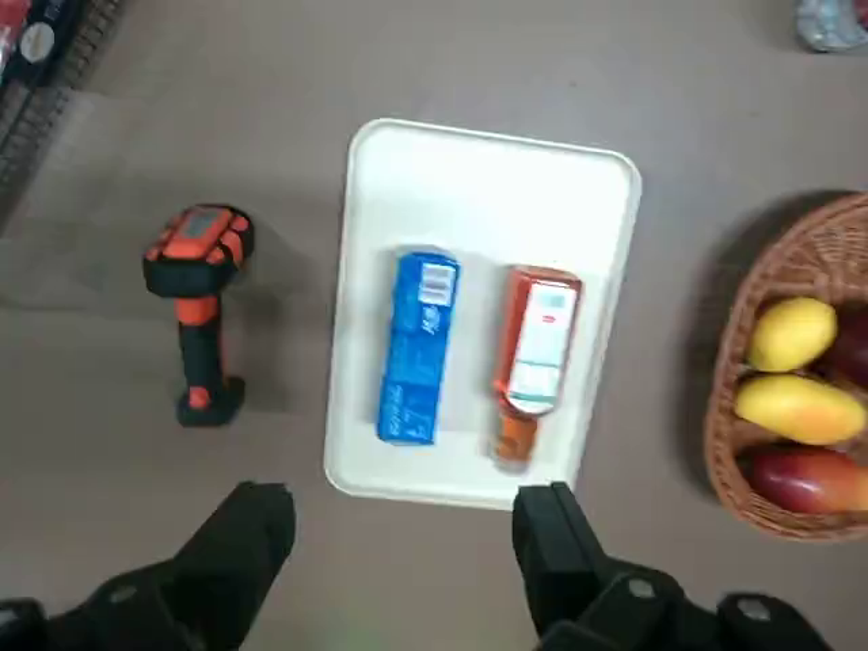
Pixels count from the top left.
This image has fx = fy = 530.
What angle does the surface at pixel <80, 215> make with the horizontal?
about 0°
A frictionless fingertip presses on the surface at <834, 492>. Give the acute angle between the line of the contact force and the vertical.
about 17°
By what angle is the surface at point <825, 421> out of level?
about 6°
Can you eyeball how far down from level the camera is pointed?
about 75°
